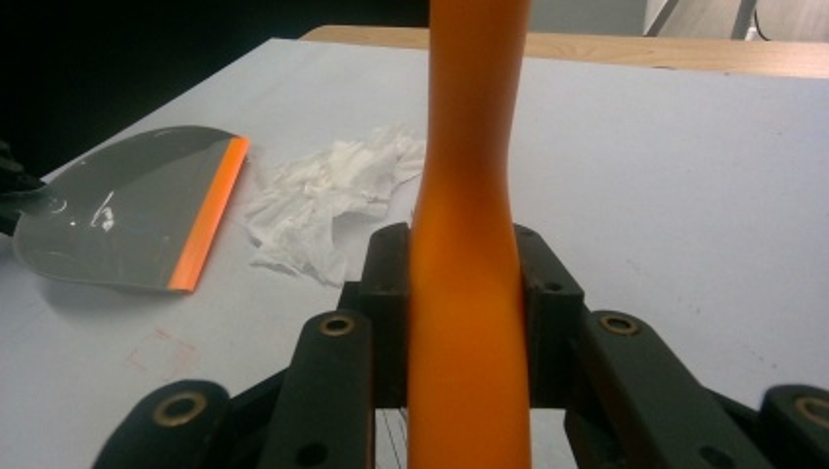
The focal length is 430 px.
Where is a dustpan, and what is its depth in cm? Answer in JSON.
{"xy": [120, 221], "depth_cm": 36.3}
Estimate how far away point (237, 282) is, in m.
0.296
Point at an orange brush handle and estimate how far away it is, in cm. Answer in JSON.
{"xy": [468, 346], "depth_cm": 7.3}
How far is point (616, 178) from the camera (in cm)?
27.9
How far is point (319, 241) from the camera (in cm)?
29.9
